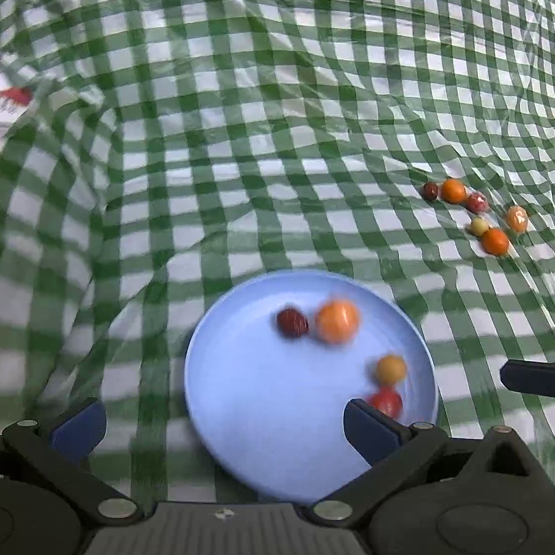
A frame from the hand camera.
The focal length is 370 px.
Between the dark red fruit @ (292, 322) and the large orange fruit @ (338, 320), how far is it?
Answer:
The straight-line distance between the large orange fruit @ (338, 320) and the dark red fruit @ (292, 322) is 3.9 cm.
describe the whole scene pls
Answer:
A green and white checked cloth covers the surface, with a light blue round plate on it holding four small fruit-like items. Six more in reds, oranges and yellow sit in a cluster on the cloth at the upper right. Dark gripper parts with blue pads come in along the bottom edge.
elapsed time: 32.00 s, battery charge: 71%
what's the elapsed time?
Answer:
The elapsed time is 32.00 s.
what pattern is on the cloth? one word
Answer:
Checkered
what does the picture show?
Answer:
A gripper is over a light blue plate holding a few small round fruit-like items, with more of them lying on the cloth nearby.
